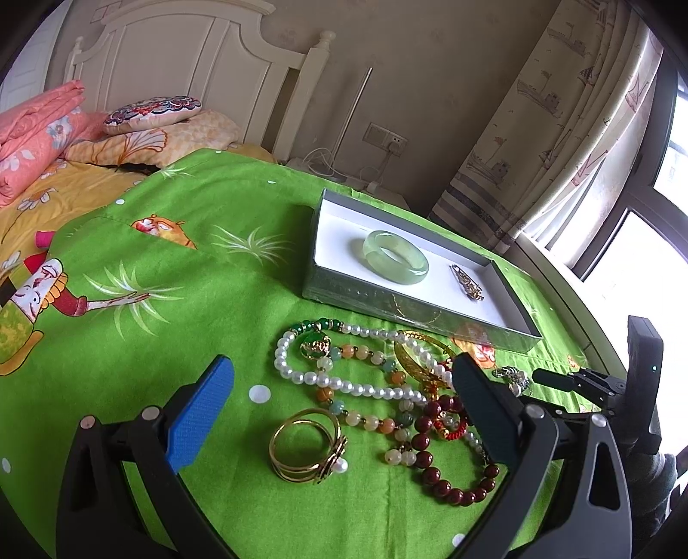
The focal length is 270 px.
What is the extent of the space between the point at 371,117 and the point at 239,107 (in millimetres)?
538

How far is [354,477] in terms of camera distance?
11.6cm

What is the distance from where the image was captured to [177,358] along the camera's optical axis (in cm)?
12.7

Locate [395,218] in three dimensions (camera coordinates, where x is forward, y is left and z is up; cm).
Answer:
(34.4, -7.1, 8.7)

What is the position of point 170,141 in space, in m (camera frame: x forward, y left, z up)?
(0.557, 0.491, 0.403)

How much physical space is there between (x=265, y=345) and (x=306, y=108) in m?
1.00

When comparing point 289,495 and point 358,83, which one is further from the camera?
point 358,83

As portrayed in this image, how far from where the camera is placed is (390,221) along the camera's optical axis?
0.34 meters

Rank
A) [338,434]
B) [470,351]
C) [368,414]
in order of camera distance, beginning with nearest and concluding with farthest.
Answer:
[338,434] < [368,414] < [470,351]

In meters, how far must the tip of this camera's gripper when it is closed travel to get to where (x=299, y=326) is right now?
0.05

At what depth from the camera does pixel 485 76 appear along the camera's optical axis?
0.75m

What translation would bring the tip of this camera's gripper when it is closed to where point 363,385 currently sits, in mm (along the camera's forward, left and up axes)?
(23, -13, -28)

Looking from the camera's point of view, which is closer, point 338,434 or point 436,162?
point 338,434

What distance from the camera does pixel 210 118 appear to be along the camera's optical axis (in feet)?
2.44

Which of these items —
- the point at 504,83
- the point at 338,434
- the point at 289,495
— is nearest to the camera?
the point at 289,495

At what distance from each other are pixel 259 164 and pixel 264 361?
34.6cm

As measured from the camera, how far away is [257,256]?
220 millimetres

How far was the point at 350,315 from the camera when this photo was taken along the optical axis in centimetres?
21.1

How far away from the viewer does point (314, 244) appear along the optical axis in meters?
0.21

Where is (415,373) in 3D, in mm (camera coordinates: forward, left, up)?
(177, -52, -65)

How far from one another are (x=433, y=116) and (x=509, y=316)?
3.139ft

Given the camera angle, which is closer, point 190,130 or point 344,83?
point 190,130

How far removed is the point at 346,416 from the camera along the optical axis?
14.0cm

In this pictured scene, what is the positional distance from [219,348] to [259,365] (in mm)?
27

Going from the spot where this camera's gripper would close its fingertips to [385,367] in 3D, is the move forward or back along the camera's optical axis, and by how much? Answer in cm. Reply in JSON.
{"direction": "forward", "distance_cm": 4.9}

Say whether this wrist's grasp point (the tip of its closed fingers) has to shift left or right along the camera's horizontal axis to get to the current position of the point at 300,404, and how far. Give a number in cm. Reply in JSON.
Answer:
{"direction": "left", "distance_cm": 2.4}

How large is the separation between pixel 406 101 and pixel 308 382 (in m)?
1.11
